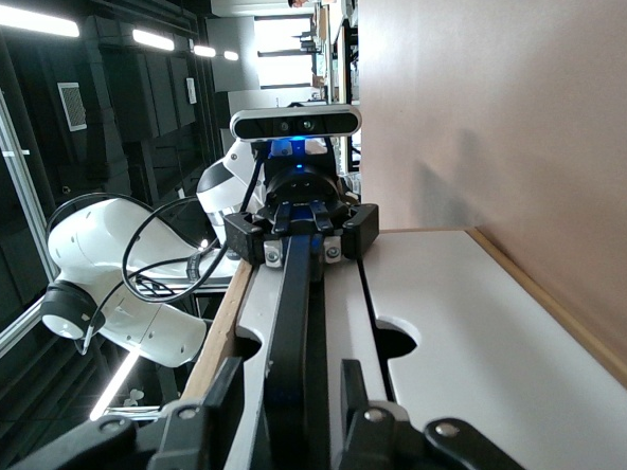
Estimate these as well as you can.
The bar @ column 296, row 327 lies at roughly 0.172 metres from the camera.
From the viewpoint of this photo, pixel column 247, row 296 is 0.269 metres away.
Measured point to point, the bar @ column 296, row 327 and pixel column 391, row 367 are 0.053 metres apart.
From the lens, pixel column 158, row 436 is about 0.114 metres away.
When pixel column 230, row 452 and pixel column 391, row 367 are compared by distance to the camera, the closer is pixel column 230, row 452.
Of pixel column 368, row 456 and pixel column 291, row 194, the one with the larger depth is pixel column 291, row 194.
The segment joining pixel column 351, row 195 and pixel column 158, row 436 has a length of 0.284 metres.
